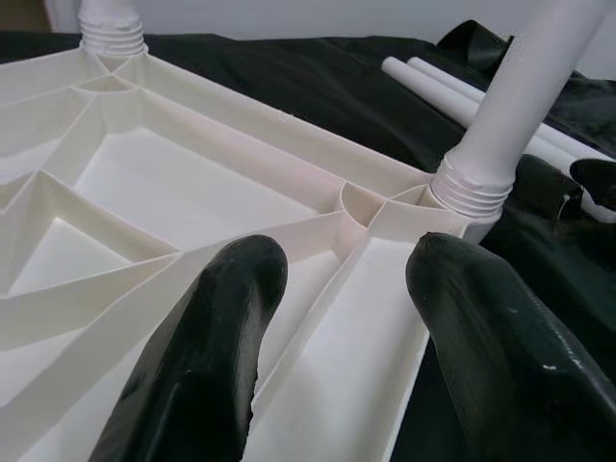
[request] Work out how far the spot at pixel 423,284 is from the spot at pixel 278,151. [centimeters]
[reply] 19.4 centimetres
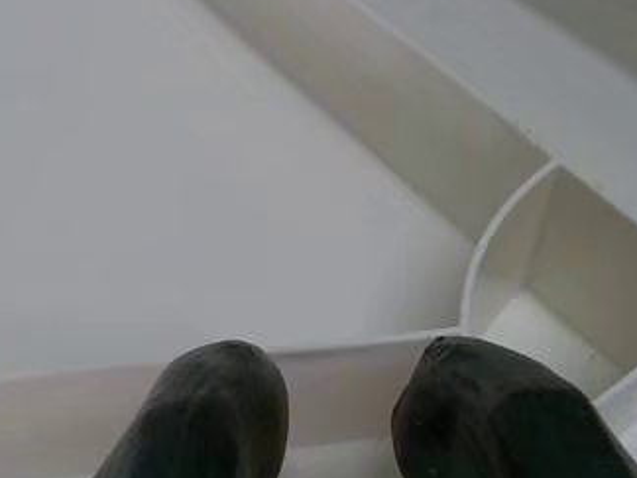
[request] Work out how far the spot at pixel 286,58 is from the spot at pixel 618,229. [centimeters]
[reply] 8.2 centimetres
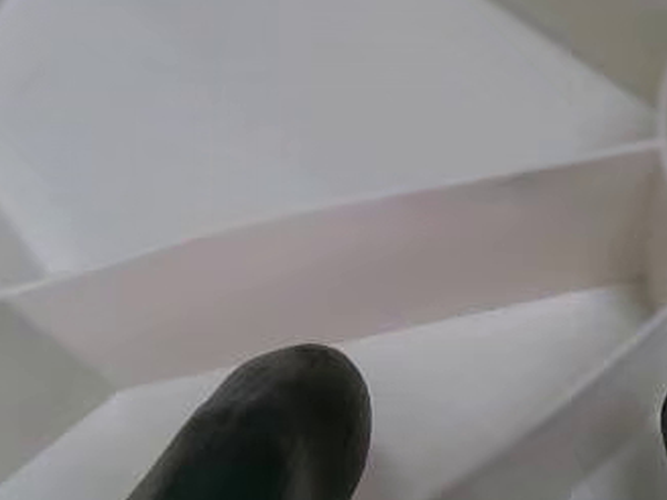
[request] Work out how far the spot at pixel 428,358 is from the spot at pixel 661,238. [centimeters]
[reply] 4.1 centimetres
